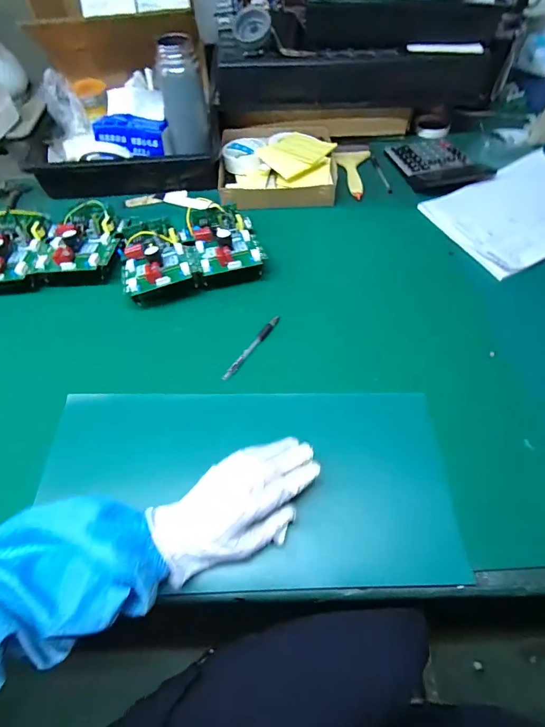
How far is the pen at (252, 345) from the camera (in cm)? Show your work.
Edges: (279, 316), (224, 380)
Physical span across the line of sight ≈ 12.0 cm
Apparent span = √((279 - 224)² + (380 - 316)²) = 84 px
Focal length ≈ 370 px
Distance from the camera = focal length · physical span / apparent span = 370 · 12.0 / 84 = 52.9 cm
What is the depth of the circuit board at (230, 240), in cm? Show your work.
Edges: (214, 202), (231, 280)
Physical span across the line of sight ≈ 13.0 cm
Apparent span = √((231 - 214)² + (280 - 202)²) = 80 px
Distance from the camera = focal length · physical span / apparent span = 370 · 13.0 / 80 = 60.1 cm
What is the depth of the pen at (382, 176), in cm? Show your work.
Edges: (370, 154), (392, 193)
Physical span across the line of sight ≈ 9.1 cm
Apparent span = √((392 - 370)² + (193 - 154)²) = 45 px
Distance from the camera = focal length · physical span / apparent span = 370 · 9.1 / 45 = 74.8 cm
